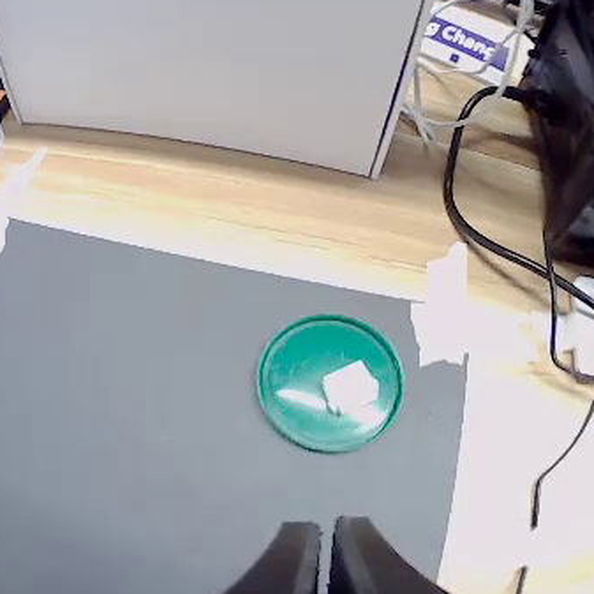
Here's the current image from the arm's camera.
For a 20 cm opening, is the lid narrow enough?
yes

